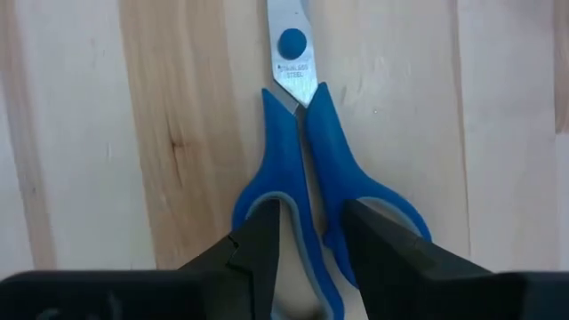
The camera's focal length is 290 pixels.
<question>Report fingertip-to-blue plastic-handled steel scissors at (328, 153) range.
[A] 1.1cm [B] 2.3cm</question>
<answer>[B]</answer>
